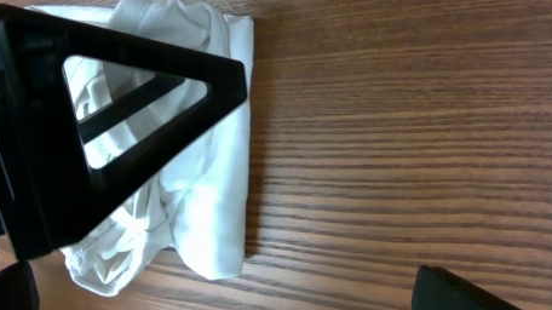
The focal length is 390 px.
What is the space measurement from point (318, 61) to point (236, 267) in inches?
5.76

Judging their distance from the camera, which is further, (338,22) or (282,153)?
(282,153)

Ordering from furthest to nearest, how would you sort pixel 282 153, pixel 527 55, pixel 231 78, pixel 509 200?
pixel 282 153
pixel 509 200
pixel 527 55
pixel 231 78

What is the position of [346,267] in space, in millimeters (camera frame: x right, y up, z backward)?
(43, -70, -254)

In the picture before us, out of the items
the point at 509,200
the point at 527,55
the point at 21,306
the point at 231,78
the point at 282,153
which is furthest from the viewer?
the point at 282,153

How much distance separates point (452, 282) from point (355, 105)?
146 mm

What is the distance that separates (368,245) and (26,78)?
0.21m

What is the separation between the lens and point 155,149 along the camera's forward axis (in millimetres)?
123

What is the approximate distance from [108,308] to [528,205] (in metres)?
0.35

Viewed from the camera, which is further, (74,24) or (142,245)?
(142,245)

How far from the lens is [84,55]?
9.8cm

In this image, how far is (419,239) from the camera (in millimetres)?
231

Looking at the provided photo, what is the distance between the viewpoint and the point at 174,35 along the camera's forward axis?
188mm

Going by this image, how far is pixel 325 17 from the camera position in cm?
21.5

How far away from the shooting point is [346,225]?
0.25m

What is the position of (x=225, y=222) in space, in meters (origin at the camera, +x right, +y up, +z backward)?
(-0.033, -0.043, -0.253)

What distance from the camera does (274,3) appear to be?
8.76 inches

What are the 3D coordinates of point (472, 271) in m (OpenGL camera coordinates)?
(0.105, -0.063, -0.226)

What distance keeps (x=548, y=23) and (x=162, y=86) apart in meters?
0.18

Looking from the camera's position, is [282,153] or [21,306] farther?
[282,153]

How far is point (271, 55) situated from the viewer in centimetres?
23.2

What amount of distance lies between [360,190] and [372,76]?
0.07 meters

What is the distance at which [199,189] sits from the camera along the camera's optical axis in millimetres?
246
